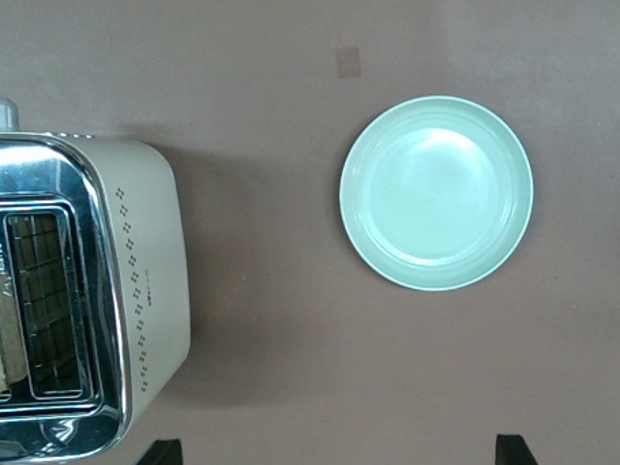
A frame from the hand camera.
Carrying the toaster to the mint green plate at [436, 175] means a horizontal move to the right in the frame.
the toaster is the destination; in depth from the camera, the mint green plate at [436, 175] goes closer
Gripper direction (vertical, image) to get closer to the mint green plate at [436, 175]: up.
